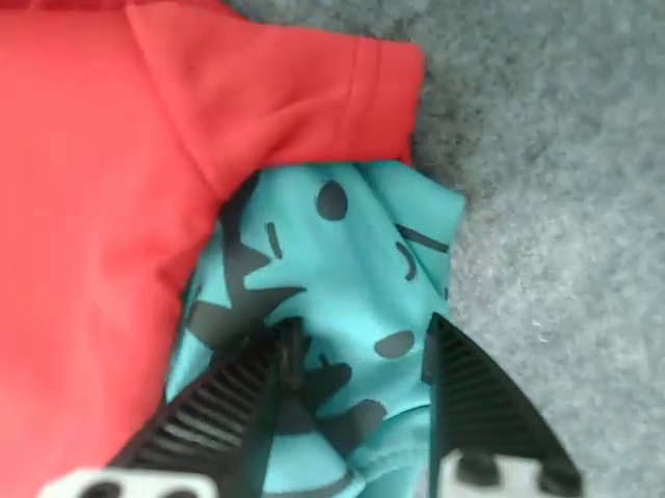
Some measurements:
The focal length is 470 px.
Estimate the real-world distance between pixel (408,104) and pixel (94,70). (in millimeters) Spell it out.
=> Sixty-eight millimetres.
Estimate the real-world distance between pixel (53,50) and pixel (551,118). (in millimeters) Spell it out.
=> One hundred twenty-five millimetres.
Estimate the real-world distance between pixel (560,29) and pixel (548,136). (in millimeters) Spell it out.
=> Twenty-eight millimetres.
i need the depth for pixel (53,50)
(in millimeters) Spell it out.
=> Ninety-six millimetres.
the camera and pixel (560,29) more than 240 millimetres apart? (yes/no)
=> No.
